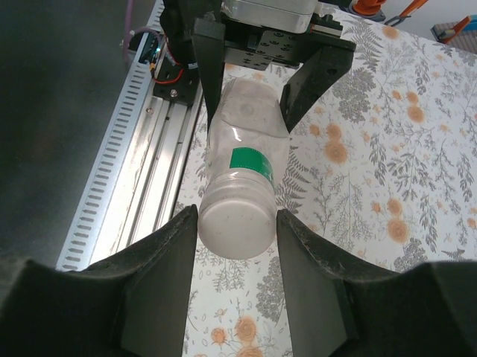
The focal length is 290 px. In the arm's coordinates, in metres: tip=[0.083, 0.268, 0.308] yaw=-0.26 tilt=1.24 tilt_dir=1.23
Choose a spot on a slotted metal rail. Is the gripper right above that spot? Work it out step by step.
Slotted metal rail: at (134, 186)
Spot straight below the gripper: (236, 214)
Error right in the image ≈ -0.095 m
Error up in the image ≈ 0.108 m
Image right, in the arm's axes = (cos(yaw), sin(yaw)) = (cos(-0.26), sin(-0.26)) = (0.966, -0.257)
Image up, in the arm's axes = (-sin(yaw), cos(yaw)) = (0.257, 0.966)
Move = error right * image right + error up * image up = -0.095 * (0.966, -0.257) + 0.108 * (0.257, 0.966) = (-0.064, 0.129) m
New position = tip + move = (0.083, 0.268) + (-0.064, 0.129) = (0.019, 0.397) m
Distance to move = sqrt((-0.064)^2 + 0.129^2) = 0.144 m
Lined up (within 0.02 m)? 0.144 >= 0.02, so no
